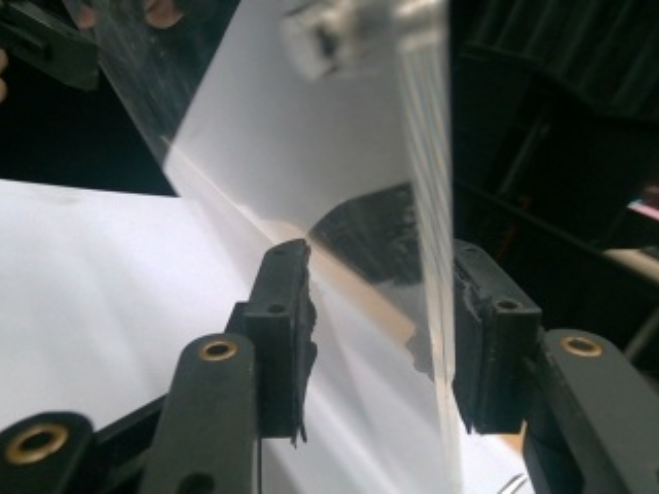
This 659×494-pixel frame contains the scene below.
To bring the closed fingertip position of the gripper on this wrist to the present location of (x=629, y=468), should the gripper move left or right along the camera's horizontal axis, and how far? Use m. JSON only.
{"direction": "right", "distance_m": 0.022}

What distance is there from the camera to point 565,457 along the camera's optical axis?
6.7cm

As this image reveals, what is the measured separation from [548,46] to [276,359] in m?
2.085

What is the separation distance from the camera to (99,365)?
31.4 cm

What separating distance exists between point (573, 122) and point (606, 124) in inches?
4.95

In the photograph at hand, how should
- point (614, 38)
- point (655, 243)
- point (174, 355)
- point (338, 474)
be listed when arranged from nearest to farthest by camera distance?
1. point (338, 474)
2. point (174, 355)
3. point (655, 243)
4. point (614, 38)

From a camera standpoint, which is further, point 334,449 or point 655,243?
point 655,243

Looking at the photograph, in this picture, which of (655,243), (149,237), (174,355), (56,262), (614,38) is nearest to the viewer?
(174,355)

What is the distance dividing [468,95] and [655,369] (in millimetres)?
1198

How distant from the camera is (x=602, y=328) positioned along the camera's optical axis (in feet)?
5.129

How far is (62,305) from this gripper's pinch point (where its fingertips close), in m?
0.333

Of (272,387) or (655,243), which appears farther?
(655,243)

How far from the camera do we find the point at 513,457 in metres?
0.385

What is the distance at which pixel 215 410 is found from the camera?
5.4 cm

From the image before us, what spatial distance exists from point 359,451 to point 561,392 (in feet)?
0.974

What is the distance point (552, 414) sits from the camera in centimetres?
6.8

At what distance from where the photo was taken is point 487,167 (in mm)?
1786

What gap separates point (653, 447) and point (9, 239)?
48.8 cm

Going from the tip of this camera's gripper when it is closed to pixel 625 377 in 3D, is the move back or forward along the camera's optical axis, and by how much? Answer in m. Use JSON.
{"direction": "back", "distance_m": 0.052}

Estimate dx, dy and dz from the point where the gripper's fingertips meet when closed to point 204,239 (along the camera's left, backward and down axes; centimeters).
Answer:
(16.3, -44.1, -1.5)

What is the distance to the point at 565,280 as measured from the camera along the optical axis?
64.97 inches

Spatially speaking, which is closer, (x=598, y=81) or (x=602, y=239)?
(x=602, y=239)

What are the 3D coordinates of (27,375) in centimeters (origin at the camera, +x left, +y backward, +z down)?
(19.3, -28.5, 8.3)

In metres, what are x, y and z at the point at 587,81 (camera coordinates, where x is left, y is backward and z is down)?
(-1.042, -1.791, -0.669)

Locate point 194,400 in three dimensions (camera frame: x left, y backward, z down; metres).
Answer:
(0.017, -0.056, 0.019)

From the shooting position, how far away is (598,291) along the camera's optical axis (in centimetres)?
157.1

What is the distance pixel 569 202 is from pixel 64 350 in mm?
1743
